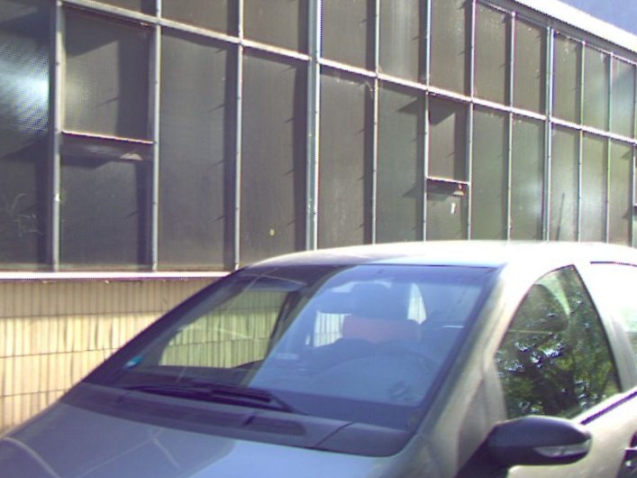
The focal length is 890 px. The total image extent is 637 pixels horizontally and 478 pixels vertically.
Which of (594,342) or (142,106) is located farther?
(142,106)

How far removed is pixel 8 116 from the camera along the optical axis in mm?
5773

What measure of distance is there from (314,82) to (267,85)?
26.4 inches

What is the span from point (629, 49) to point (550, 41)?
8.61ft

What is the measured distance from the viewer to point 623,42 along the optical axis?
14505mm

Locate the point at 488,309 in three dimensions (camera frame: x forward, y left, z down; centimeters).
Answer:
(287, -49, 20)

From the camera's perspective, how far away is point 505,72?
11518 millimetres

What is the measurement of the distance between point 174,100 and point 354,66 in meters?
2.50

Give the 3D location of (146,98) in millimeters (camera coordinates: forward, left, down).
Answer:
(6865, 1326, -1051)

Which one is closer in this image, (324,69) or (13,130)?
(13,130)

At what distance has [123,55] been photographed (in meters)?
6.73

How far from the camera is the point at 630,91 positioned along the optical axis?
14.7 metres

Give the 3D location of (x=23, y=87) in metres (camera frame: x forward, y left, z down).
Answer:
(5.85, 1.98, -1.00)

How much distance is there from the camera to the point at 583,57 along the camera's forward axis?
13348mm

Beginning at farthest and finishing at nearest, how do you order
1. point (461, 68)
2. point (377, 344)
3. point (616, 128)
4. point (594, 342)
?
point (616, 128) → point (461, 68) → point (377, 344) → point (594, 342)

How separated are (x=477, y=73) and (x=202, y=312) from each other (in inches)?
316

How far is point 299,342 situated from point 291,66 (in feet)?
14.6

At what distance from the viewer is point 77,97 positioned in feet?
20.7

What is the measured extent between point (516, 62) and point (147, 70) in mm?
6210

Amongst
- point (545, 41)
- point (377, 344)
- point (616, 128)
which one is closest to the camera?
point (377, 344)

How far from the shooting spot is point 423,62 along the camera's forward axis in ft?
33.4

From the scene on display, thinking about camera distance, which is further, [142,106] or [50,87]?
[142,106]

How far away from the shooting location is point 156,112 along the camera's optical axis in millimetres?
6907
